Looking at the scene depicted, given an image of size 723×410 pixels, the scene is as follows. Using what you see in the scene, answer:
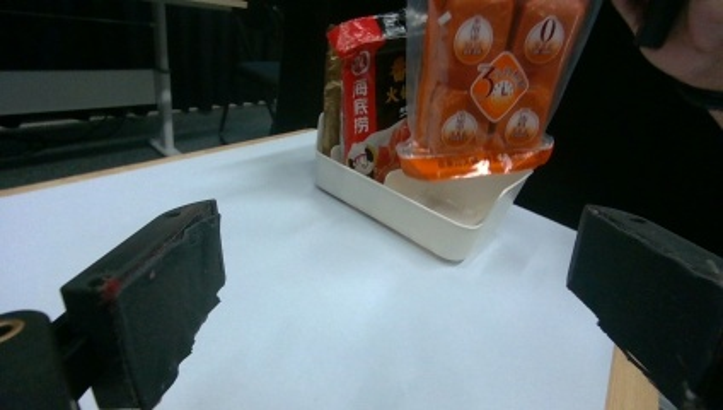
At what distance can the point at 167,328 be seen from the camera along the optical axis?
69 millimetres

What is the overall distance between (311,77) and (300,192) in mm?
1060

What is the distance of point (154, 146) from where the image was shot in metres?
1.834

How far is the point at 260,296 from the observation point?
0.300 m

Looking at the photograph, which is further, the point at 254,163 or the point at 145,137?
the point at 145,137

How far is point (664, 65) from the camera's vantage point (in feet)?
1.178

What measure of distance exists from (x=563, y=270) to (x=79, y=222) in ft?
1.636

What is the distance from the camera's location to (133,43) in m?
1.747

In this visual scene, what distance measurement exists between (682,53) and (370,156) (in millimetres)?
313

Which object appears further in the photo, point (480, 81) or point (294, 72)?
point (294, 72)

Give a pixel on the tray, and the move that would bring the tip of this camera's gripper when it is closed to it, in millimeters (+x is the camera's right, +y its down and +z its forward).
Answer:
(401, 209), offset (33, -4, 281)

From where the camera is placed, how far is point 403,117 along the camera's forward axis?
0.424 m

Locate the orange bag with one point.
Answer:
(485,87)

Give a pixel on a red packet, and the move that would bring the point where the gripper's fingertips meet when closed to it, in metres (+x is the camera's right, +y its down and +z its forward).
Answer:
(364, 103), offset (-0.007, -0.118, 0.288)

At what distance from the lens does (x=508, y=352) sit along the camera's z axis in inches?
11.84

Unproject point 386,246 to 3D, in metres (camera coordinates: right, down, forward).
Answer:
(0.026, 0.044, 0.395)

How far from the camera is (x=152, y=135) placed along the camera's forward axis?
196.5 centimetres

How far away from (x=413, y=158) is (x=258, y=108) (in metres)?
2.583

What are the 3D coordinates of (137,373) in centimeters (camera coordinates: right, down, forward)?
(-3.7, 2.8, 6.1)

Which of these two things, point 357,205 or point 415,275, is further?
point 357,205

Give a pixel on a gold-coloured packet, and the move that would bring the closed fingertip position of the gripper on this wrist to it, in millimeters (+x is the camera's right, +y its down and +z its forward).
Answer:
[331, 94], offset (-44, -134, 311)
